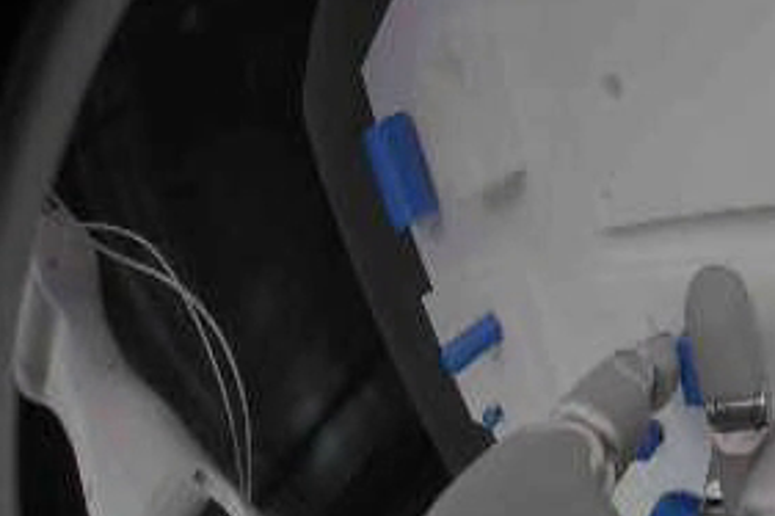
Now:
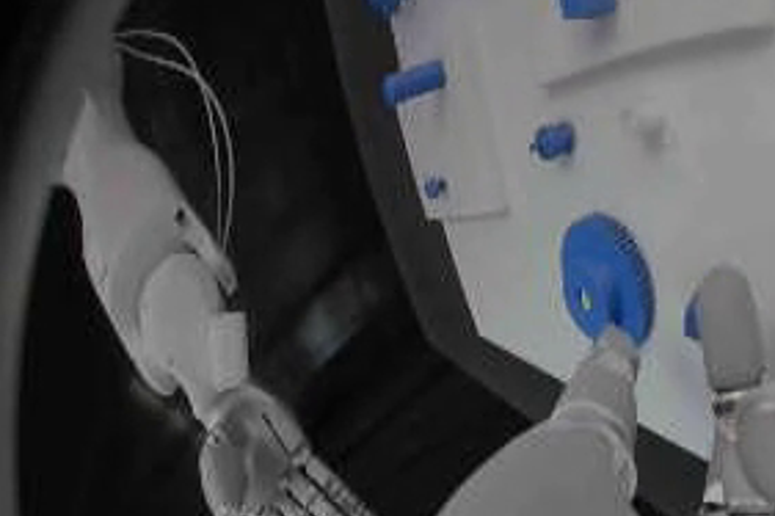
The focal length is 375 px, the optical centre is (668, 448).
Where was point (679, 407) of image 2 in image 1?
out of view
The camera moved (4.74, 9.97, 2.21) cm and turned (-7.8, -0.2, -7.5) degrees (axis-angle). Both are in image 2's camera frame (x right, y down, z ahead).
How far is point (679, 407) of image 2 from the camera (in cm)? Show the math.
In image 1: out of view, so can't triangulate
Depth: about 22.0 cm
